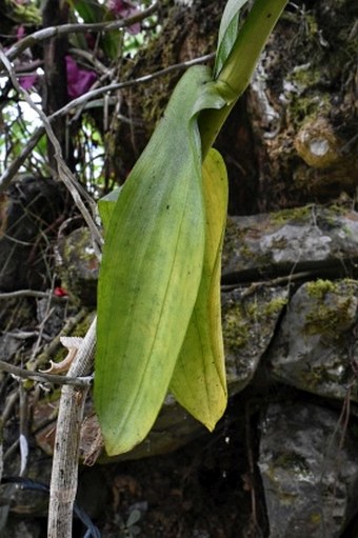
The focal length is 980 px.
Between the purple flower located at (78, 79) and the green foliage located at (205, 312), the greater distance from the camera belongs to the purple flower.
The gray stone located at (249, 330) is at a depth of 88.2 cm.
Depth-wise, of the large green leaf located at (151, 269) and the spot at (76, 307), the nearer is the large green leaf located at (151, 269).
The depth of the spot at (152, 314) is 48.3 cm.
